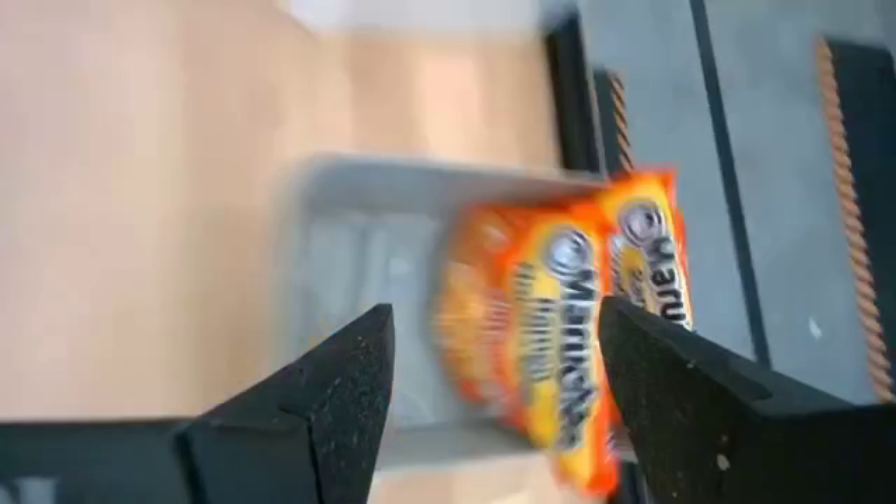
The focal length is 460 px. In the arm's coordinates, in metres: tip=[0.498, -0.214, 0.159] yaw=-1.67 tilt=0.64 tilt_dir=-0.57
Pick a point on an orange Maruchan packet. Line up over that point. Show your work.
Orange Maruchan packet: at (562, 322)
Where the gripper would land: (374, 335)
Error right in the picture ≈ 0.076 m
Error up in the picture ≈ 0.006 m
Picture right, in the arm's axes = (cos(yaw), sin(yaw)) = (cos(-1.67), sin(-1.67)) = (-0.099, -0.995)
Picture up, in the arm's axes = (-sin(yaw), cos(yaw)) = (0.995, -0.099)
Move = error right × picture right + error up × picture up = 0.076 × (-0.099, -0.995) + 0.006 × (0.995, -0.099) = (-0.002, -0.076) m
Goal = tip + move = (0.498, -0.214) + (-0.002, -0.076) = (0.496, -0.290) m
Distance to move = √((-0.002)² + (-0.076)²) = 0.076 m
Lined up before moving (within 0.02 m)? 0.076 ≥ 0.02, so no
